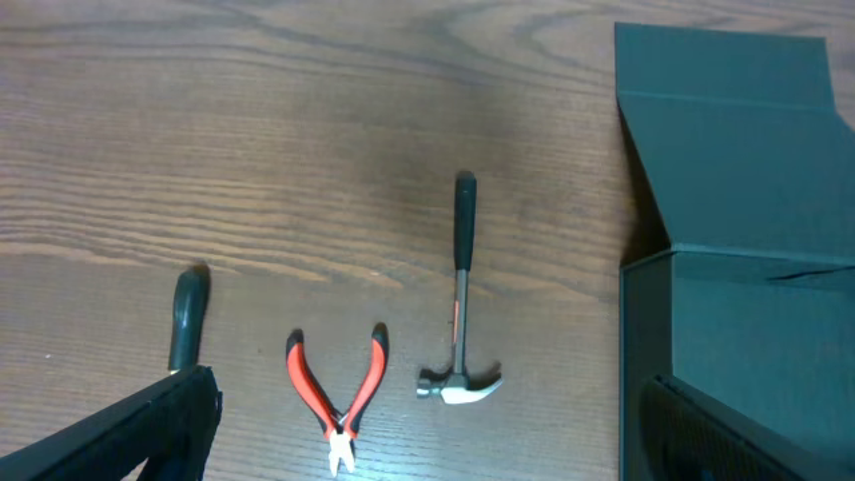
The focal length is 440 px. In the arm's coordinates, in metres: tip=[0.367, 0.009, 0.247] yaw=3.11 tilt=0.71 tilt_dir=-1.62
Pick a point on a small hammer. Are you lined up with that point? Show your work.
Small hammer: at (446, 385)
Spot straight below the gripper: (423, 365)
Offset right in the picture: about 0.018 m
Offset up in the picture: about -0.013 m
Picture right, in the arm's axes = (cos(yaw), sin(yaw)) = (cos(3.11), sin(3.11)) = (-1.000, 0.032)
Picture up, in the arm's axes = (-sin(yaw), cos(yaw)) = (-0.032, -1.000)
Move = offset right * picture right + offset up * picture up = 0.018 * (-1.000, 0.032) + (-0.013) * (-0.032, -1.000) = (-0.018, 0.014) m
New position = tip + move = (0.367, 0.009) + (-0.018, 0.014) = (0.349, 0.023) m
Length of the move = sqrt((-0.018)^2 + 0.014^2) = 0.023 m
Lined up (within 0.02 m)? 0.023 >= 0.02, so no
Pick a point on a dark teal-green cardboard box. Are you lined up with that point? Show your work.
Dark teal-green cardboard box: at (738, 301)
Spot straight below the gripper: (423, 365)
Offset right in the picture: about 0.258 m
Offset up in the picture: about 0.053 m
Picture right, in the arm's axes = (cos(yaw), sin(yaw)) = (cos(3.11), sin(3.11)) = (-1.000, 0.032)
Picture up, in the arm's axes = (-sin(yaw), cos(yaw)) = (-0.032, -1.000)
Move = offset right * picture right + offset up * picture up = 0.258 * (-1.000, 0.032) + 0.053 * (-0.032, -1.000) = (-0.260, -0.045) m
New position = tip + move = (0.367, 0.009) + (-0.260, -0.045) = (0.107, -0.036) m
Length of the move = sqrt((-0.260)^2 + (-0.045)^2) = 0.264 m
Lined up (within 0.02 m)? 0.264 >= 0.02, so no
